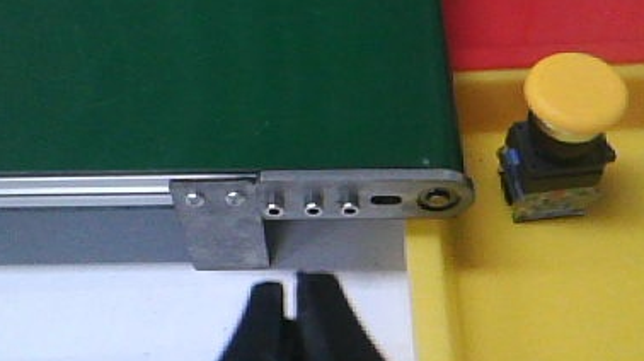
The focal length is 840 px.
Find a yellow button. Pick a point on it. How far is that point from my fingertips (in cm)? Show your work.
Where the fingertips would meet: pixel (308, 344), depth ≈ 11.7 cm
Yellow button: pixel (575, 92), depth ≈ 31.8 cm
Forward = object depth - fingertip depth = 31.8 - 11.7 = 20.1 cm
Right of the fingertips ≈ 10.6 cm
Down from the fingertips ≈ -4.0 cm
Total distance = √(forward² + right² + down²) = √(20.1² + 10.6² + (-4.0)²) = 23.1 cm
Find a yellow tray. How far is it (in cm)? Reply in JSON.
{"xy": [631, 356], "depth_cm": 33.3}
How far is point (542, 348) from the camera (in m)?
0.337
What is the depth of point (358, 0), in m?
0.363
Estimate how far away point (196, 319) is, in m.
0.353
